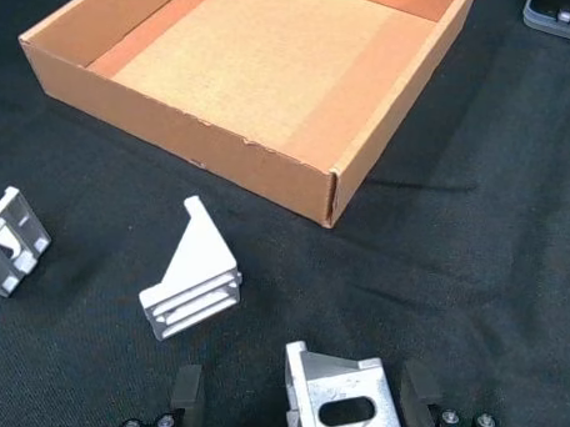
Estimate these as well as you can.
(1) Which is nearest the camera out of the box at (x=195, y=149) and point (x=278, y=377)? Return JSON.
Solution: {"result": "point (x=278, y=377)"}
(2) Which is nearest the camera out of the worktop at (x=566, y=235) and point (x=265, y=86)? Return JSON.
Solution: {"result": "worktop at (x=566, y=235)"}
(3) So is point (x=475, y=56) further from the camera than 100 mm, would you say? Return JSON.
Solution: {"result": true}
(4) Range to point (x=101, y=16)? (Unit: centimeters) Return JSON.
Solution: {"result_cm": 30.6}
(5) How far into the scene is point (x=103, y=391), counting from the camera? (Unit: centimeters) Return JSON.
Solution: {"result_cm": 19.7}
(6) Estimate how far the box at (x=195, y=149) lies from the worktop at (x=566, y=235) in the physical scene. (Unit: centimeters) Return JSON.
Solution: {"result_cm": 19.2}
